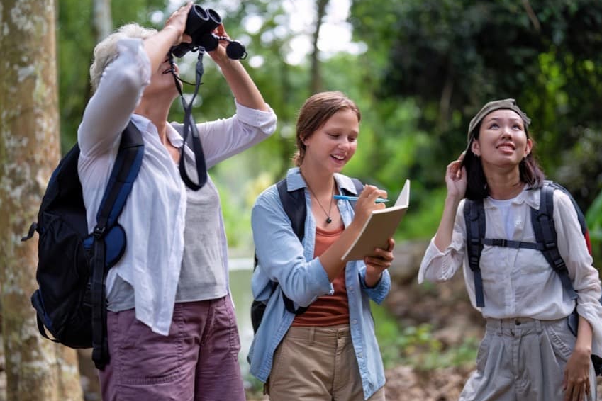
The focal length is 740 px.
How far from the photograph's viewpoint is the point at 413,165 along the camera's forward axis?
57.9 ft

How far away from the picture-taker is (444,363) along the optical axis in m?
7.13

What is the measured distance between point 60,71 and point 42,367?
901cm

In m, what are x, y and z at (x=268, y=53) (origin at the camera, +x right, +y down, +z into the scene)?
(-0.64, -2.90, 14.52)

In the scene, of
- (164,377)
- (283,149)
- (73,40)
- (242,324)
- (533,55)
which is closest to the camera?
(164,377)

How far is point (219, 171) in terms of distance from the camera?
31.7 metres

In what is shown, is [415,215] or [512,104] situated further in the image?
[415,215]

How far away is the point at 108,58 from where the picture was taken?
221cm

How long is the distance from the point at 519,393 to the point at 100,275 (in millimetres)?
1544

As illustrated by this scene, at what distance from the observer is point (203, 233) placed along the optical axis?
223cm

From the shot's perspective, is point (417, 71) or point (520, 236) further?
point (417, 71)

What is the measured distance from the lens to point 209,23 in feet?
7.41

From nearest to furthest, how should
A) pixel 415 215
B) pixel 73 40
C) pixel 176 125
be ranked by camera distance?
1. pixel 176 125
2. pixel 73 40
3. pixel 415 215

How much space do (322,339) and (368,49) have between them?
425 inches

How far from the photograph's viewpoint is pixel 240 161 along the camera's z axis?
123 ft

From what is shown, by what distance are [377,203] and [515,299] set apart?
662 mm

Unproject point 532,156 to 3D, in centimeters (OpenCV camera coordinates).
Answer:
(90, -17, 286)

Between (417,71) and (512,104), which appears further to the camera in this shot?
(417,71)

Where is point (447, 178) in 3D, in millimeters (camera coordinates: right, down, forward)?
(564, -86, 2849)

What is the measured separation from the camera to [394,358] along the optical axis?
7823 millimetres

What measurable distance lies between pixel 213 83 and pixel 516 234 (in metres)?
11.5

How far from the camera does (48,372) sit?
404 cm

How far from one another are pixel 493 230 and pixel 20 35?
2.71 m
